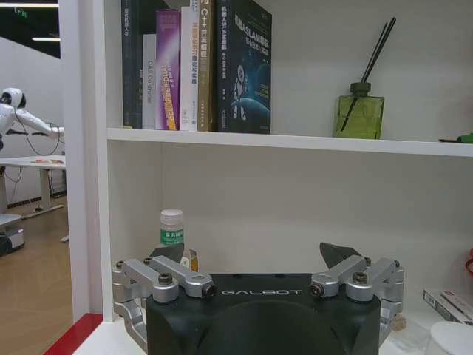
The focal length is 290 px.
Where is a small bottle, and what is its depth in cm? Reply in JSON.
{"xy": [363, 122], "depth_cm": 58.7}
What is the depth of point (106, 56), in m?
0.438
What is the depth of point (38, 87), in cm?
402.1
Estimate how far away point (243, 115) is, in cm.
51.6
